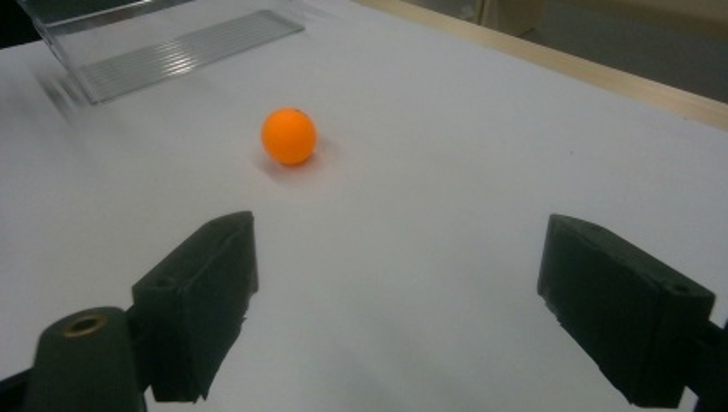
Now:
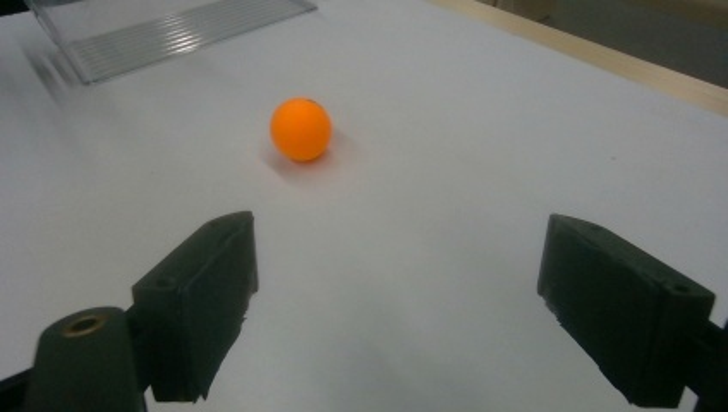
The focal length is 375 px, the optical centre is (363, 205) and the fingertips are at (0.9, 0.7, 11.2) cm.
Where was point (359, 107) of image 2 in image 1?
[344, 116]
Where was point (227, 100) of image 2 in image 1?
[222, 113]
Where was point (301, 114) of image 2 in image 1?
[289, 123]
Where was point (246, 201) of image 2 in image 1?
[242, 203]
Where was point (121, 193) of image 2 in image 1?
[127, 197]
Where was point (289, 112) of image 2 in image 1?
[278, 121]
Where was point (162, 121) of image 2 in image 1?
[164, 133]
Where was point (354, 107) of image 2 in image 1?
[339, 116]
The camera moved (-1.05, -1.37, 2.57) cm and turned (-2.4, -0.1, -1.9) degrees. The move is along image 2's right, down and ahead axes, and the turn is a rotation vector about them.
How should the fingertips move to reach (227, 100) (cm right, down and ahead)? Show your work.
In image 1: (222, 113)
Lens distortion: small
Corrected for the turn = (222, 113) rotated by (2.4, 0.1, 1.9) degrees = (225, 92)
Disparity in y = 92 − 100 = -8 px, too small to triangulate
Depth by eye ≈ 30.6 cm
Right of the camera ≈ -11.2 cm
Down from the camera ≈ -8.7 cm
From the fingertips = (right, down, depth) − fingertips = (-11.2, -8.7, 30.6) − (0.9, 0.7, 11.2) = (-12.1, -9.4, 19.4) cm
Between the fingers? no
